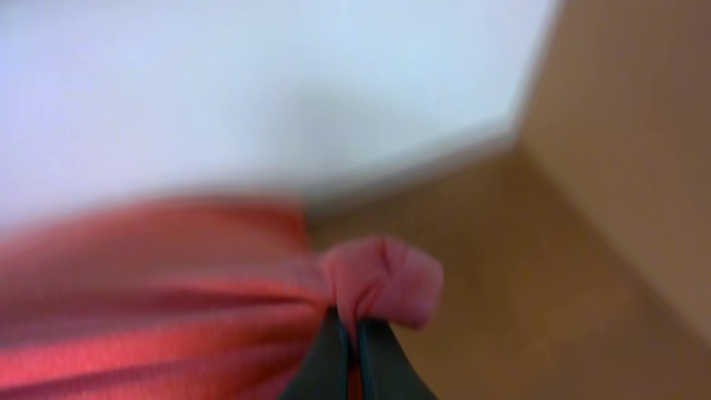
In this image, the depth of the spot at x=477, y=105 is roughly 0.552 metres.
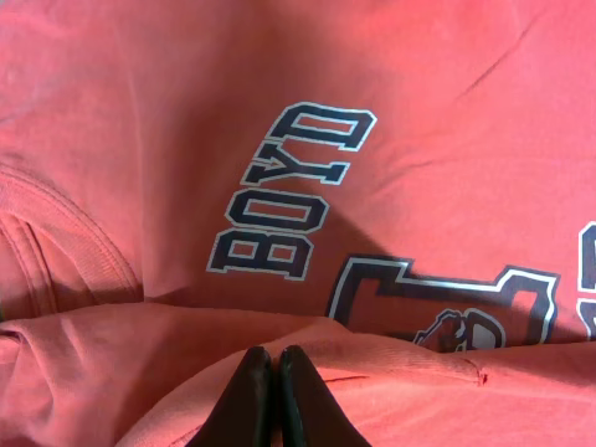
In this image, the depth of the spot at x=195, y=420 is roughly 0.142 metres.
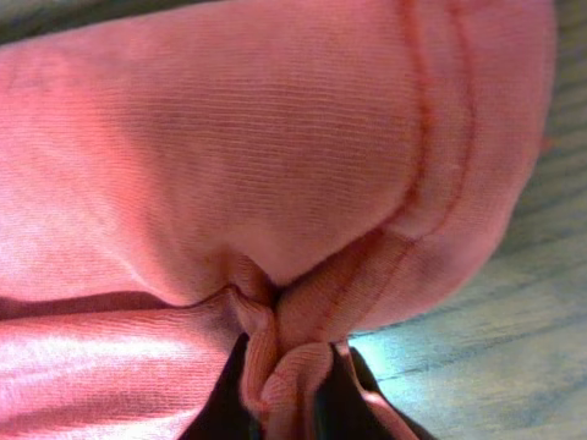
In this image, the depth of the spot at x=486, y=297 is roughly 0.093 metres.
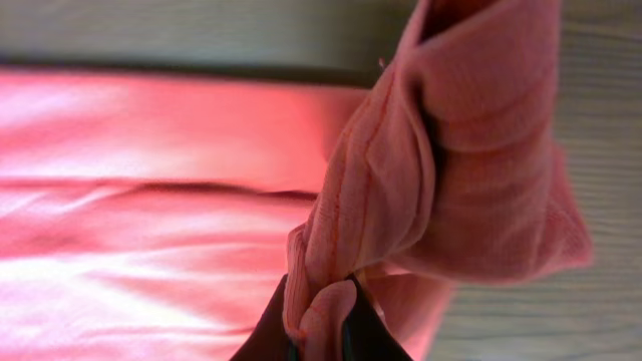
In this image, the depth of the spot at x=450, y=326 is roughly 0.185 metres.
